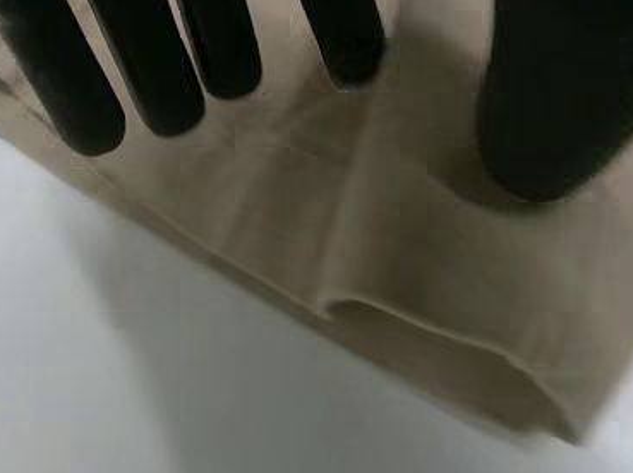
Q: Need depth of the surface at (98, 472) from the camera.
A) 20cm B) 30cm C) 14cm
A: A) 20cm
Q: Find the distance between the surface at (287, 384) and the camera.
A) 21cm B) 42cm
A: A) 21cm
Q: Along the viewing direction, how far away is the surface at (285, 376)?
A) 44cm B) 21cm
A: B) 21cm
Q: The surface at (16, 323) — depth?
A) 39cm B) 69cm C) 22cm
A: C) 22cm
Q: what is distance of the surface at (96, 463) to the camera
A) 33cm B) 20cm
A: B) 20cm
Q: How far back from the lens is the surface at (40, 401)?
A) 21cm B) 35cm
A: A) 21cm
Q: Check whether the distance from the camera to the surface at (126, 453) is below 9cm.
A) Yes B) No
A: B) No
